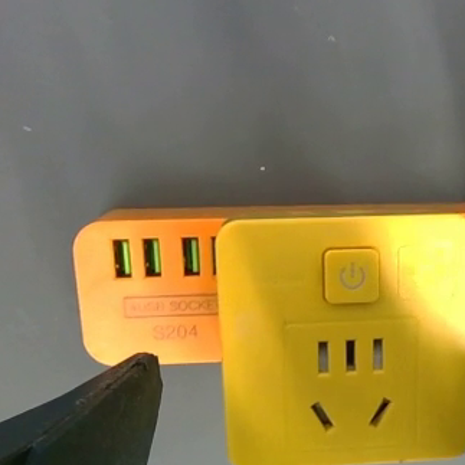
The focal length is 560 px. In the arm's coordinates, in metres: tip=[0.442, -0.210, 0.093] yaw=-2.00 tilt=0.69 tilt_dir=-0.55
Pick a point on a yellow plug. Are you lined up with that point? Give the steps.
Yellow plug: at (346, 344)
Where the gripper would land if lowered straight down: (307, 366)
Offset right in the picture ~ 0.008 m
Offset up in the picture ~ 0.010 m
Picture right, in the arm's axes = (cos(yaw), sin(yaw)) = (cos(-2.00), sin(-2.00)) = (-0.416, -0.909)
Picture up, in the arm's axes = (-sin(yaw), cos(yaw)) = (0.909, -0.416)
Move = offset right * picture right + offset up * picture up = 0.008 * (-0.416, -0.909) + 0.010 * (0.909, -0.416) = (0.006, -0.011) m
New position = tip + move = (0.442, -0.210) + (0.006, -0.011) = (0.448, -0.221) m
Distance to move = sqrt(0.006**2 + (-0.011)**2) = 0.013 m
Lined up (within 0.02 m)? 0.013 < 0.02, so yes
